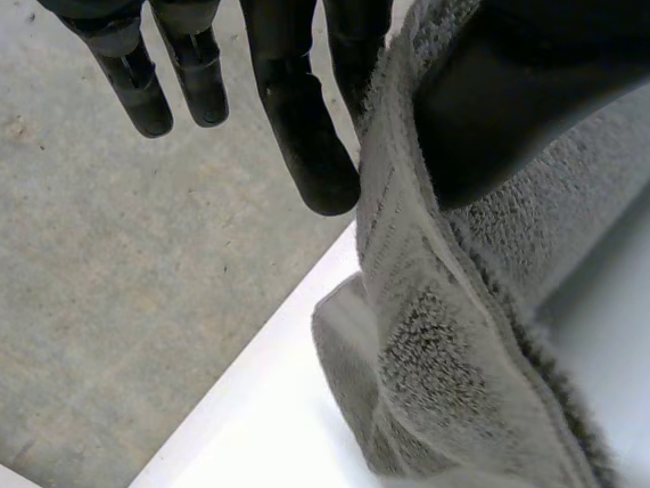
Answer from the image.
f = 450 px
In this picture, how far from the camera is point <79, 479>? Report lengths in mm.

about 599 mm

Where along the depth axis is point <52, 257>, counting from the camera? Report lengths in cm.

about 58 cm

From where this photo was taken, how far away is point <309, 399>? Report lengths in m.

about 0.43 m

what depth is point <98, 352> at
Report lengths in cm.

about 61 cm

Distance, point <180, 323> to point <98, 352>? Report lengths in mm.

about 110 mm

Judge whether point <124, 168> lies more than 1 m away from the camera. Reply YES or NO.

NO

